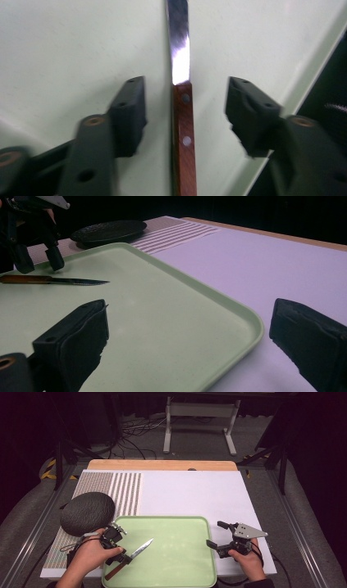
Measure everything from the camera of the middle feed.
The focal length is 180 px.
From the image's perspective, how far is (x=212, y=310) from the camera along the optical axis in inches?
8.13

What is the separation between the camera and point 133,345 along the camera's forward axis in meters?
0.175

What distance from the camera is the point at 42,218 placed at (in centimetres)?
29.9

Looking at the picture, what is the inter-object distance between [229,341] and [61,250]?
46.2 centimetres

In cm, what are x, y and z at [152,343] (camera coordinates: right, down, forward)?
(-2.0, 4.9, 17.5)

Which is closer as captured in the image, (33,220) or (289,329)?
(289,329)

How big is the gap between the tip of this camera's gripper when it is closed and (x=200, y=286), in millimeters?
127

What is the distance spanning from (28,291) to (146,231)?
0.344 meters

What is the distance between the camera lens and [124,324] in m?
0.200

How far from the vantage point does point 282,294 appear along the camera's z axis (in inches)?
9.07

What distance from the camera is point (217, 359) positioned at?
0.154 meters

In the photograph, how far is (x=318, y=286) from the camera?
23.9 centimetres

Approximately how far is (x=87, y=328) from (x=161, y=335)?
121mm

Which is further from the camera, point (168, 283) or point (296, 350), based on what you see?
point (168, 283)

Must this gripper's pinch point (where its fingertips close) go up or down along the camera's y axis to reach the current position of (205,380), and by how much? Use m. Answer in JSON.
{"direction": "down", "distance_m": 0.062}

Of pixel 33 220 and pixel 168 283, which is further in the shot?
pixel 33 220

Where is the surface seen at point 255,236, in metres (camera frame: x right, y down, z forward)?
(0.195, -0.138, 0.424)

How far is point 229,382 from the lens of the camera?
0.142 metres

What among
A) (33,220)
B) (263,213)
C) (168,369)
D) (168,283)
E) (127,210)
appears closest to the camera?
(168,369)

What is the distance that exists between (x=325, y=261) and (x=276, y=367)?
0.823 ft

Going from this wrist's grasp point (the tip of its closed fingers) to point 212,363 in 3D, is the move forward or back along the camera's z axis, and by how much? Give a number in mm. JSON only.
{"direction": "forward", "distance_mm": 38}

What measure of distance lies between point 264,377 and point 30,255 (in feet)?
1.751

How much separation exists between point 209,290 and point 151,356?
0.362ft

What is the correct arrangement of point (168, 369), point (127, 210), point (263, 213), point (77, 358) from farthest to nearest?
point (263, 213) → point (127, 210) → point (168, 369) → point (77, 358)

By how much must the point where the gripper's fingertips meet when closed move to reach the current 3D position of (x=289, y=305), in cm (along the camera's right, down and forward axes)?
(4.4, -0.1, -3.3)

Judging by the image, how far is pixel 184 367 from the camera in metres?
0.150

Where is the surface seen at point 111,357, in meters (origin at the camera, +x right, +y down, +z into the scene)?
(-0.057, 0.059, 0.165)
